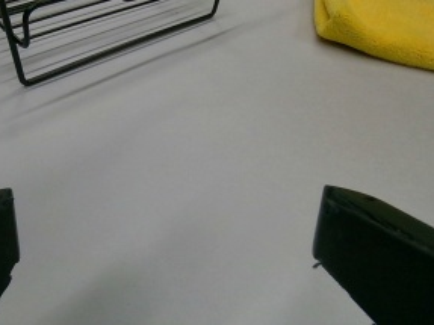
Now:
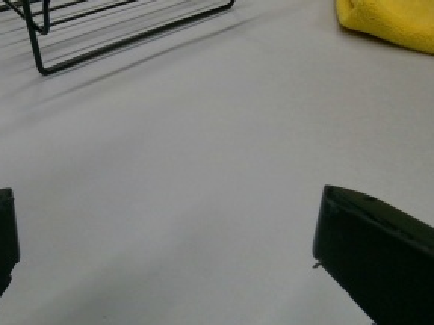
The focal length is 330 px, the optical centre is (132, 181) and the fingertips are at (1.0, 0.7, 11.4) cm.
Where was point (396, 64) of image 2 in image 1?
[371, 74]
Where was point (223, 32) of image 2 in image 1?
[204, 42]
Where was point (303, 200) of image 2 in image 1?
[292, 202]
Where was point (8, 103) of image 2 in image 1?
out of view
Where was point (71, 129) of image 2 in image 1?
[54, 140]
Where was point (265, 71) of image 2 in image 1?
[245, 81]
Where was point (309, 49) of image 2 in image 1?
[288, 59]
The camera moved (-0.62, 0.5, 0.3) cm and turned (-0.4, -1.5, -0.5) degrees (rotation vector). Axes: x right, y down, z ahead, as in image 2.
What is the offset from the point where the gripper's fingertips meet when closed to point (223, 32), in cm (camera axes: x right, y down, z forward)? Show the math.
Match in image 1: (204, 42)
Lens distortion: small
Corrected for the turn = (204, 42) rotated by (0.4, 1.5, 0.5) degrees = (215, 39)
Shift in x = 215 - 223 = -8 px, too small to triangulate
Depth by eye ~ 27.5 cm
Right of the camera ~ 7.6 cm
Down from the camera ~ -12.6 cm
From the fingertips = (right, down, depth) - fingertips = (7.6, -12.6, 27.5) - (1.0, 0.7, 11.4) = (6.6, -13.3, 16.1) cm
Is that point where the fingertips would close? no
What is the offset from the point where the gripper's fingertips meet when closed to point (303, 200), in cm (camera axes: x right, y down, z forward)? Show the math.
Match in image 1: (292, 202)
Lens distortion: small
Corrected for the turn = (292, 202) rotated by (0.4, 1.5, 0.5) degrees = (303, 201)
Shift in y = 201 - 200 = 1 px, too small to triangulate
Depth by eye ~ 16.9 cm
Right of the camera = (x - centre x) * depth / focal length = (303 - 132) * 16.9 / 330 = 8.8 cm
Down from the camera = (y - centre y) * depth / focal length = (200 - 181) * 16.9 / 330 = 1.0 cm
From the fingertips = (right, down, depth) - fingertips = (8.8, 1.0, 16.9) - (1.0, 0.7, 11.4) = (7.8, 0.3, 5.5) cm
Is that point where the fingertips would close? no
